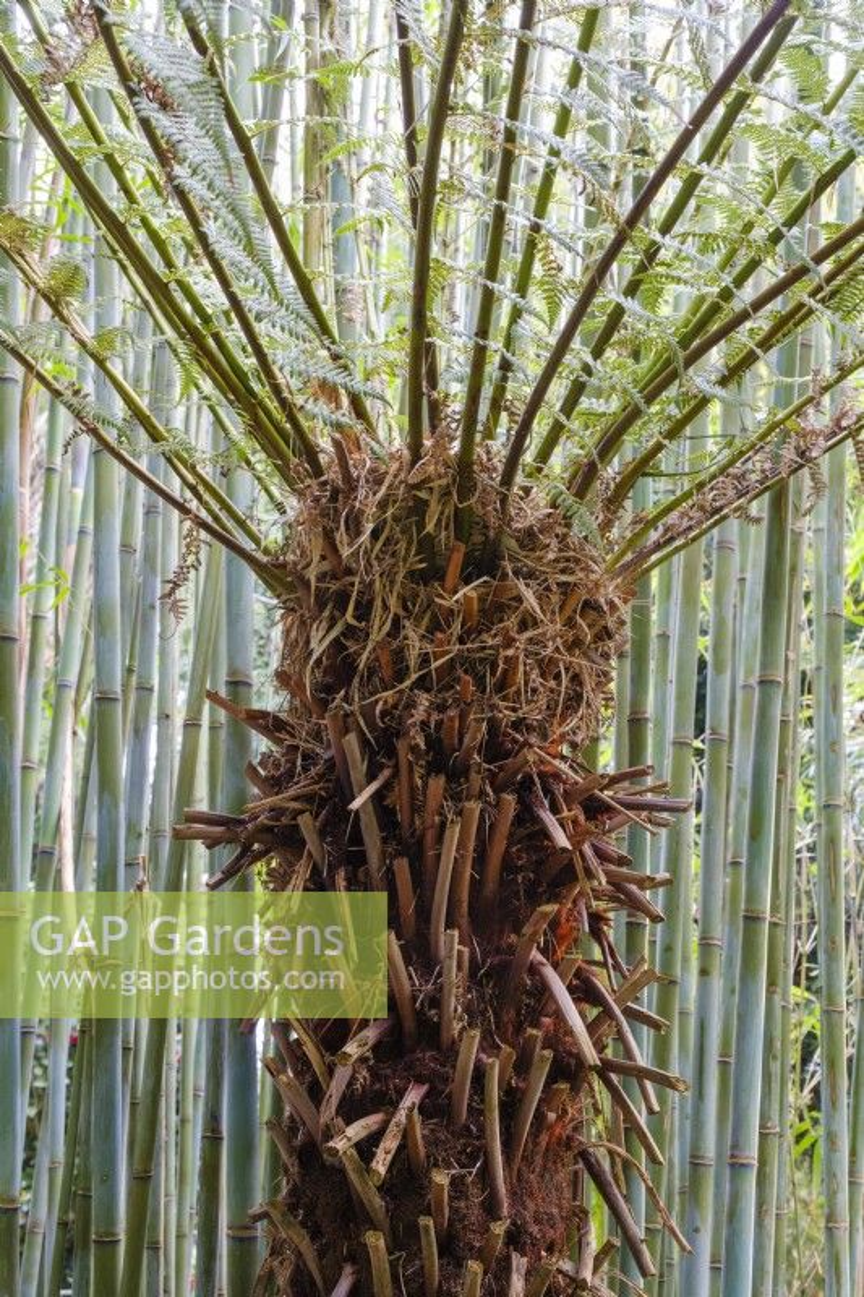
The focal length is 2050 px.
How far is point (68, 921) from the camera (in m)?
2.564
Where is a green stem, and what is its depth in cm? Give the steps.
Position in the image: (665, 232)
Endpoints: (535, 459), (788, 18)
Span in the image = sqrt((788 - 535)^2 + (459 - 18)^2) = 508 px
Actual span ≈ 52.0 cm
Depth = focal length * actual span / span in the image = 2050 * 52.0 / 508 = 209.8 cm
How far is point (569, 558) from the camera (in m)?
2.140
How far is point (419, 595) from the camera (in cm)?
207.8
